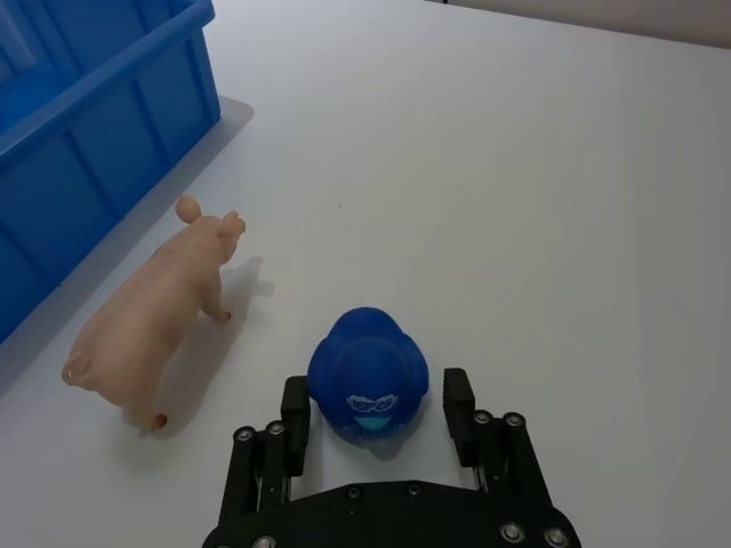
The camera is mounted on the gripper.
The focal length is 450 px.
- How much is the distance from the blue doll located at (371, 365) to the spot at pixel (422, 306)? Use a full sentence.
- The Euclidean distance from the blue doll located at (371, 365) to the spot at pixel (422, 306) measures 67mm.
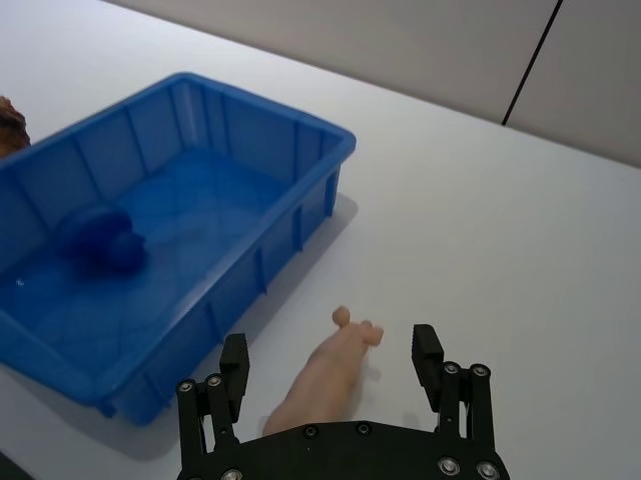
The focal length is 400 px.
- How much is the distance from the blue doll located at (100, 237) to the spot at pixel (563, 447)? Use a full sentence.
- The Euclidean distance from the blue doll located at (100, 237) to the spot at pixel (563, 447) measures 310mm.
